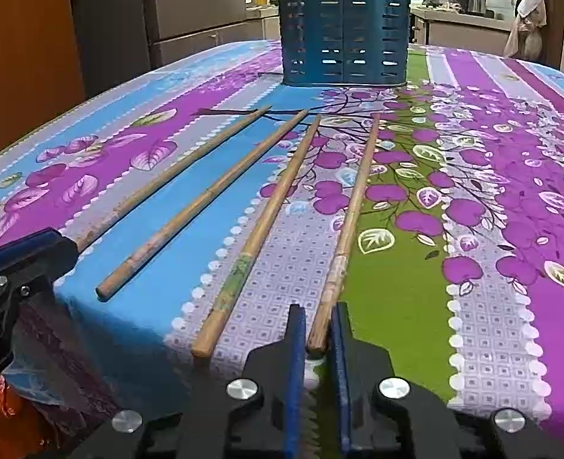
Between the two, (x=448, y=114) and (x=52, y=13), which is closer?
(x=448, y=114)

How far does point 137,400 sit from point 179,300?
6.4cm

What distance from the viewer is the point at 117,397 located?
0.571 ft

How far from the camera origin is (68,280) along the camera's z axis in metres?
0.167

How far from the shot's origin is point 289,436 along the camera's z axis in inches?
2.73

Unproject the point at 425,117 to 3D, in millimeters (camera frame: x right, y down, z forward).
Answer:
(128, -103, 308)

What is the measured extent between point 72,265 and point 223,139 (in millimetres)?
162

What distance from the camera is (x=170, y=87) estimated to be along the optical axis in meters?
0.482

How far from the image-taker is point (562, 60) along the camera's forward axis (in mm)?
1102

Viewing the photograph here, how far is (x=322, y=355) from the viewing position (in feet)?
0.403

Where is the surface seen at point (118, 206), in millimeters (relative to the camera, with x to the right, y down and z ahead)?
(-104, -14, 220)

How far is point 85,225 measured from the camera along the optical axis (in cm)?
20.8

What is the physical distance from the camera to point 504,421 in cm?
6.1

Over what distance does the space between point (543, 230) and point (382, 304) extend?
0.108 m

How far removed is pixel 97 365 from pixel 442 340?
16.4cm

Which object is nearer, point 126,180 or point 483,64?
point 126,180

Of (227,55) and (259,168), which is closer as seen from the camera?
(259,168)

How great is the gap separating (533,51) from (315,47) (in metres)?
1.429

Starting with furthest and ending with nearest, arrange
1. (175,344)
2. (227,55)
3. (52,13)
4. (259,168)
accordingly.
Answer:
(52,13)
(227,55)
(259,168)
(175,344)

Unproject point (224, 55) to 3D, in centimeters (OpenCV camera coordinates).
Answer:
(-12.0, -34.5, 67.9)

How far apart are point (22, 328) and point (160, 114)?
0.865 feet

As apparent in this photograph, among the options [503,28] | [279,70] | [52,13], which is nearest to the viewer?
[279,70]

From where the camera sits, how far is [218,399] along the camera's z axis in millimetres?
76
